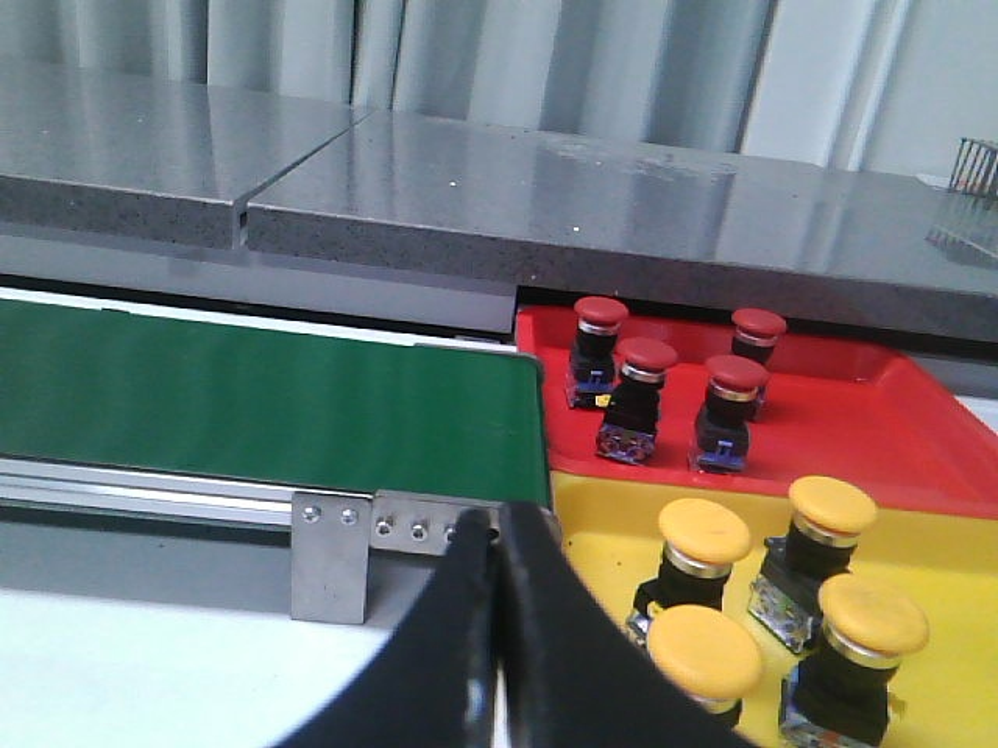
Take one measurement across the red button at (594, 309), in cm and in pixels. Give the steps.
True span ≈ 3.7 cm
Opposite edges: (574, 307), (628, 314)
Span in the image = √((628 − 574)² + (314 − 307)²) = 54 px
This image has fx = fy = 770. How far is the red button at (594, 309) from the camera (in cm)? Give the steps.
Depth = focal length × true span ÷ span in the image = 770 × 3.7 ÷ 54 = 52.8 cm
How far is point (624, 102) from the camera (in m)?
1.191
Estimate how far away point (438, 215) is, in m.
0.637
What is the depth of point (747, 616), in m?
0.382
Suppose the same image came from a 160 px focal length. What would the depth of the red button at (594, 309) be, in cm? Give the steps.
Depth = focal length × true span ÷ span in the image = 160 × 3.7 ÷ 54 = 11.0 cm
